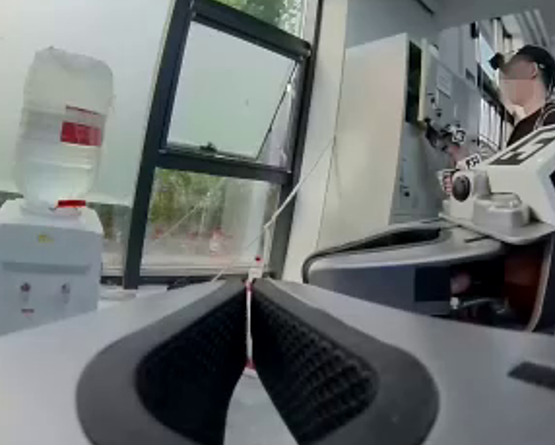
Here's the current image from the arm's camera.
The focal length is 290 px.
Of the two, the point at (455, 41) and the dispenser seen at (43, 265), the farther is the point at (455, 41).
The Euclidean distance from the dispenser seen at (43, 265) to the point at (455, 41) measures 3.57 m.
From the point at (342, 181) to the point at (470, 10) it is 2.00 m.
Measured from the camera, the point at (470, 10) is 1.85 m away.
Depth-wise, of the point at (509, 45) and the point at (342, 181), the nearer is the point at (342, 181).
